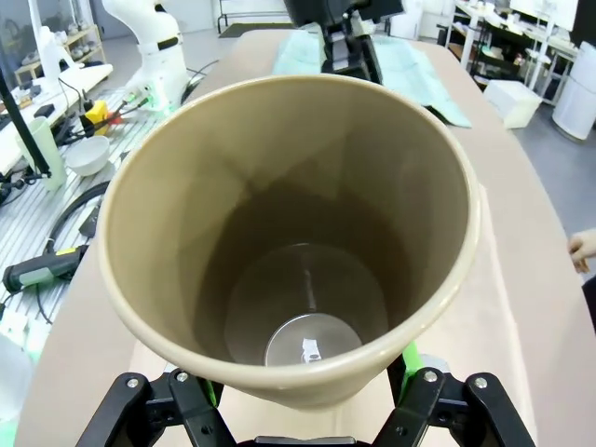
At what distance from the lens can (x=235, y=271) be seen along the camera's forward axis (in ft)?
0.50

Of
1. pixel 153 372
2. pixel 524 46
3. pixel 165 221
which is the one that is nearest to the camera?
pixel 165 221

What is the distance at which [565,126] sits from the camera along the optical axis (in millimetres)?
2202

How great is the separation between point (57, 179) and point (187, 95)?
39.8cm

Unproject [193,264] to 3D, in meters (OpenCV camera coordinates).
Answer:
(-0.042, 0.013, 0.126)

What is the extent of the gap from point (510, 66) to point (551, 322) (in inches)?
110.16

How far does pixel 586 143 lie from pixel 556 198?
1242 mm

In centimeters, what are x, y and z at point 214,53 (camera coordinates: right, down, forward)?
(-88.2, -178.2, 299.5)

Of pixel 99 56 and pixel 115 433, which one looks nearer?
pixel 115 433

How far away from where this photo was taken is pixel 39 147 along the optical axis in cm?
53.2

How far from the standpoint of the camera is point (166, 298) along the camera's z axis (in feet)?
0.34

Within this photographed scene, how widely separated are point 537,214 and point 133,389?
0.47 metres

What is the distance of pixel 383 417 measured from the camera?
23.0 centimetres

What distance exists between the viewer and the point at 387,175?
118 millimetres

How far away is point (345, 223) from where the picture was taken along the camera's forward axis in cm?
14.9

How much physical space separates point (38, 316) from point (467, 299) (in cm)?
62.1

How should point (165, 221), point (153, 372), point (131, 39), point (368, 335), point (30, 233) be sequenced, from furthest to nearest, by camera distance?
point (131, 39) → point (30, 233) → point (153, 372) → point (368, 335) → point (165, 221)

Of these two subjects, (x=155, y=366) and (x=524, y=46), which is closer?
(x=155, y=366)

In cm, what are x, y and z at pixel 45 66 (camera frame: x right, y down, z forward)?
(-71.8, -45.9, 66.3)

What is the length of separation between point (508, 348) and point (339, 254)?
0.739ft

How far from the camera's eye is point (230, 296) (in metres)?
0.15

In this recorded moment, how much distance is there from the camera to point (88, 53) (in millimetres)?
2432
